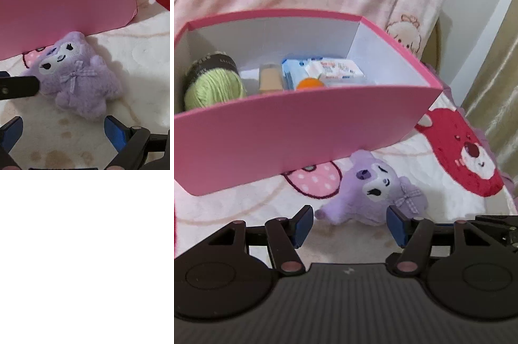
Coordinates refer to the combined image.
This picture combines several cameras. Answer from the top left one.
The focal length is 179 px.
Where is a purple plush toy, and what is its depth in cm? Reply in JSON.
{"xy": [77, 76], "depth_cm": 15.9}
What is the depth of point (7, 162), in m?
0.062
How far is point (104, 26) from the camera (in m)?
0.209
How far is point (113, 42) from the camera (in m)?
0.202
